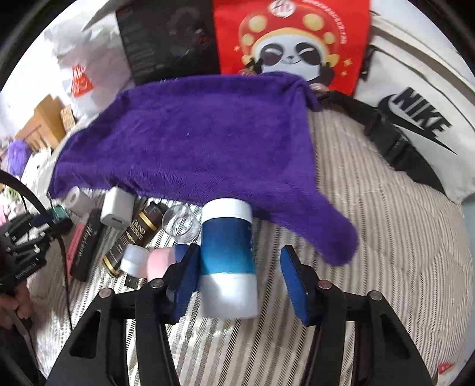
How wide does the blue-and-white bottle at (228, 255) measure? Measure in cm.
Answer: ~3.1 centimeters
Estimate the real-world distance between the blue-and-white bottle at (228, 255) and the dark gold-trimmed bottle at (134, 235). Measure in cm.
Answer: ~9.1 centimeters
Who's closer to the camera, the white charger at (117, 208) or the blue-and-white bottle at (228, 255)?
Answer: the blue-and-white bottle
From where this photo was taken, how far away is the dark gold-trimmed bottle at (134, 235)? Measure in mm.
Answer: ~134 millimeters
